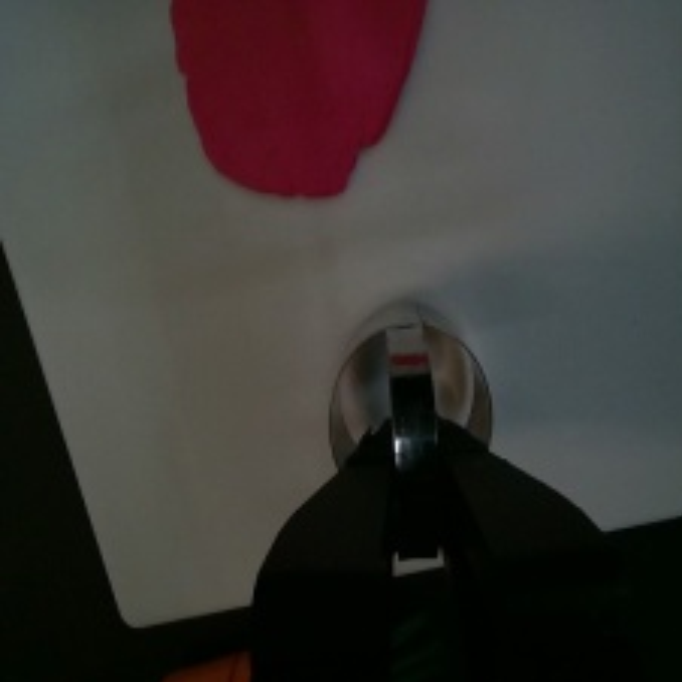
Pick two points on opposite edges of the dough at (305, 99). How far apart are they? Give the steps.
True size ≈ 8.2 cm
Opposite edges: (188, 99), (396, 99)
Size in the image = 396 - 188 = 208 px
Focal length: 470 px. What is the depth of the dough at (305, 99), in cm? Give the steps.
Depth = focal length * true size / size in the image = 470 * 8.2 / 208 = 18.5 cm
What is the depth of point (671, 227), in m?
0.191
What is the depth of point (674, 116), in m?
0.182
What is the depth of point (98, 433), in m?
0.215
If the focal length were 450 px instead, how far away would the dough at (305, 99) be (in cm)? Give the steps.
Depth = focal length * true size / size in the image = 450 * 8.2 / 208 = 17.7 cm
